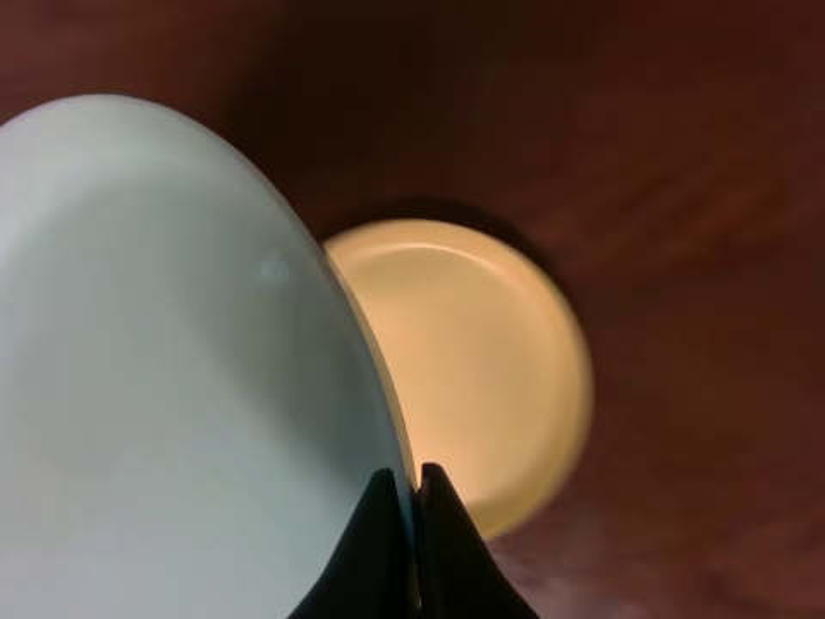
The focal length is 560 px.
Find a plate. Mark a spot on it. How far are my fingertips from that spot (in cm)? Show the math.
Where the fingertips would meet: pixel (392, 512), depth ≈ 9.5 cm
Plate: pixel (470, 317), depth ≈ 31.2 cm
Ahead = object depth − fingertip depth = 31.2 − 9.5 = 21.7 cm
Right of the fingertips ≈ 4.3 cm
Down from the fingertips ≈ -2.9 cm
Total distance = √(ahead² + right² + down²) = √(21.7² + 4.3² + (-2.9)²) = 22.3 cm
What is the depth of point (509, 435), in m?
0.315
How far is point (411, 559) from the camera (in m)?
0.075
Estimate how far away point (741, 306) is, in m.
0.303
